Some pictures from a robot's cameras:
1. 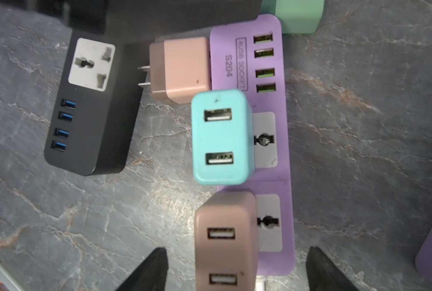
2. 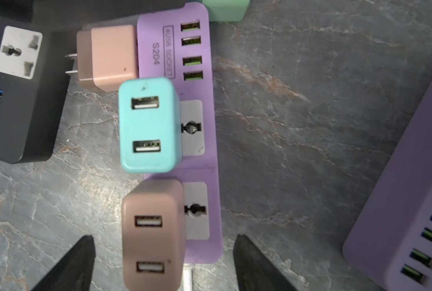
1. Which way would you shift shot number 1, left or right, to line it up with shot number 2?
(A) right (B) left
B
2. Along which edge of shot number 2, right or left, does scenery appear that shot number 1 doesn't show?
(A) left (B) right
B
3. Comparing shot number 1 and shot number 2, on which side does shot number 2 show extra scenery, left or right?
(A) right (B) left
A
